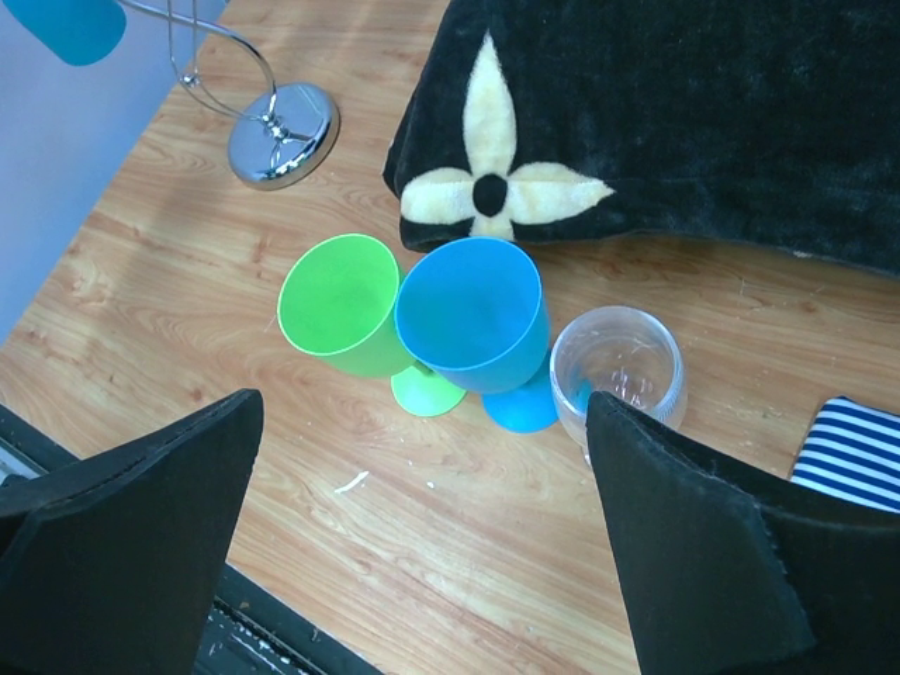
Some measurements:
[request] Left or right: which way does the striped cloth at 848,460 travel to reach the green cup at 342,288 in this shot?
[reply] left
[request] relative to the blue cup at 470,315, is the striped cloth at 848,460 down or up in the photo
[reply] down
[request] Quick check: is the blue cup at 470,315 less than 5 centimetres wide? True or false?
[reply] false
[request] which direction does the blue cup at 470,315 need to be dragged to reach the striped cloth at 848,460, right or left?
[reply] right
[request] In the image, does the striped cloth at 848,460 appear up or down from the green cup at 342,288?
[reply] down
